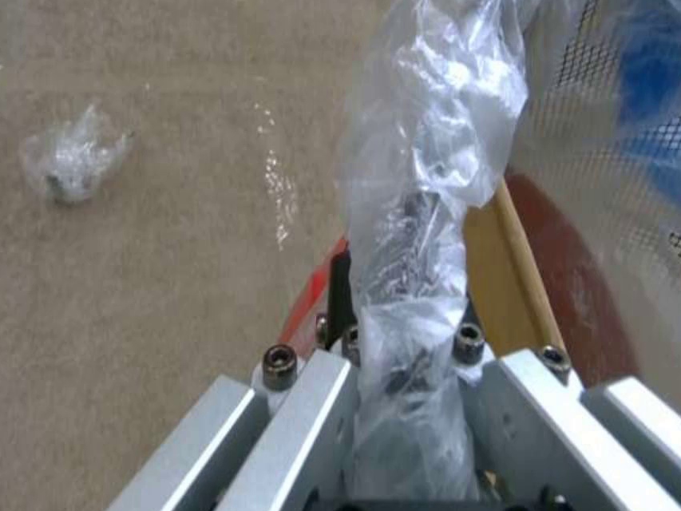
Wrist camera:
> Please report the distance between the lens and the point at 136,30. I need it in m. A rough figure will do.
I'd estimate 0.55m.
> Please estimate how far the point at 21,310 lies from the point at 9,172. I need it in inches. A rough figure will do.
It comes to 5in.
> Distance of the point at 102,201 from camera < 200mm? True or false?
False.
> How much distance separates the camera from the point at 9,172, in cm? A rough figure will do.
Depth: 43cm.
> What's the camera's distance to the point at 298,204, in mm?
About 542mm.
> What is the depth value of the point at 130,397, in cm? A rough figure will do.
I'd estimate 40cm.
